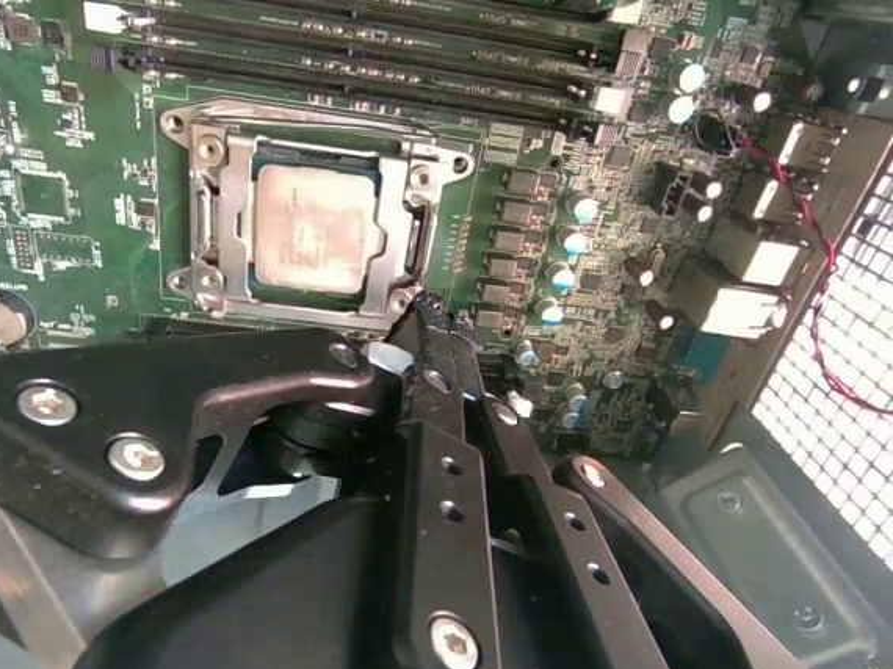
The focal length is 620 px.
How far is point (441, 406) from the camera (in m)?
0.113
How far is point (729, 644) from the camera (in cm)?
8.5
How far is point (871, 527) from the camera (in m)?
0.171
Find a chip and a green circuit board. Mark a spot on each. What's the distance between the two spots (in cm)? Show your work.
Chip: pixel (317, 242), depth ~ 21.4 cm
Green circuit board: pixel (63, 212), depth ~ 21.3 cm
Difference in the image plane ~ 8.8 cm
Depth difference = 21.4 - 21.3 = 0.1 cm
Distance = sqrt(difference in the image plane**2 + depth difference**2) = sqrt(8.8**2 + 0.1**2) = 8.8 cm
